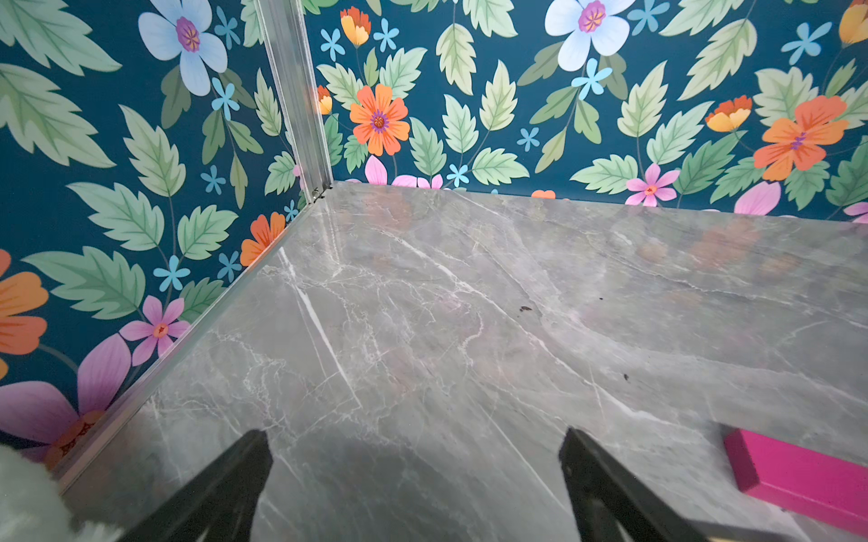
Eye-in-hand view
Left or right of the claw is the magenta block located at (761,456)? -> right
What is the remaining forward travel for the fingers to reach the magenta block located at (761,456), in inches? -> 1.6 inches
